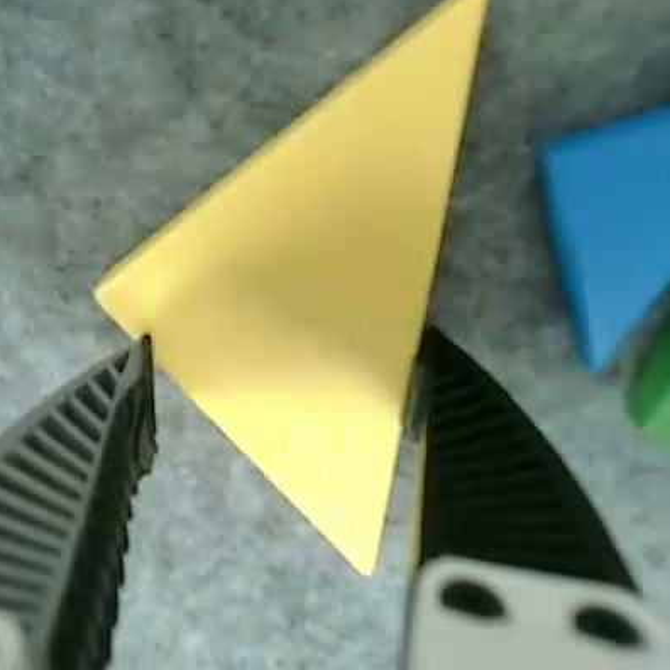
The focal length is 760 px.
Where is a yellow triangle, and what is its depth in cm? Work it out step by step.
Location: (280, 296)
Endpoints: (166, 225), (429, 278)
Size in pixels = sqrt((429 - 166)^2 + (278 - 225)^2) = 268 px
Actual size: about 3.8 cm
Distance from the camera = focal length * actual size / size in pixels = 760 * 3.8 / 268 = 10.8 cm
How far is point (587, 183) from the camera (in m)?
0.098
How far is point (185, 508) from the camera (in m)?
0.133
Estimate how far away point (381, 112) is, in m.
0.098
